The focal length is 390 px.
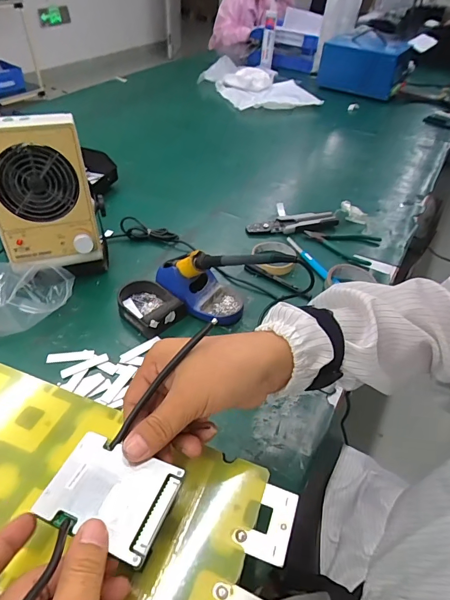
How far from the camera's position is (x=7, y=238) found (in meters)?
0.57

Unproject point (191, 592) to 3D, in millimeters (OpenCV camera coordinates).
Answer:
(-21, 187, 248)

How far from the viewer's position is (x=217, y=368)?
0.27m

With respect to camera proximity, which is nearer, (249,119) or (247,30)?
(249,119)

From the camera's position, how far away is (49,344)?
1.847 feet

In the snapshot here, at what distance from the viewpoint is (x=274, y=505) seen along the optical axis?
287 millimetres

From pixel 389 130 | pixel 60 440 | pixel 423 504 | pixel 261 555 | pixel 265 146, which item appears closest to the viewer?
pixel 261 555

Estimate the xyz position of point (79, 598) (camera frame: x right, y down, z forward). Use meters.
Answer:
(-0.073, 0.150, 0.195)

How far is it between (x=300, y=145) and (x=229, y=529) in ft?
3.65

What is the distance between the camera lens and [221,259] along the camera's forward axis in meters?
0.56

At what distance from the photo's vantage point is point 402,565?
0.35 metres

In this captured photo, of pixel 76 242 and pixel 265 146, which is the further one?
pixel 265 146

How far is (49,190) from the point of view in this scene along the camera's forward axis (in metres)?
0.57

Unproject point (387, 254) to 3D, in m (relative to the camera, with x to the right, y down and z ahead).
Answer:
(0.318, -0.089, 0.759)

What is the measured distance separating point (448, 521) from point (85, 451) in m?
0.29

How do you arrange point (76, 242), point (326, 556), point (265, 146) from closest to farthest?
point (326, 556) → point (76, 242) → point (265, 146)

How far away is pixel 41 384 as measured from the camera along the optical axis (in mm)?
355

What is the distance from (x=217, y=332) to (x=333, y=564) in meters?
0.33

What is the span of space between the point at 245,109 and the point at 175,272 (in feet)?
2.96

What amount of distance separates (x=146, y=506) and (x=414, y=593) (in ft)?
0.81

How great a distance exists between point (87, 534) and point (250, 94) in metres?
1.40

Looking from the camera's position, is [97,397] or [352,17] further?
[352,17]

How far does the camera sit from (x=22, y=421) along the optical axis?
32.9cm
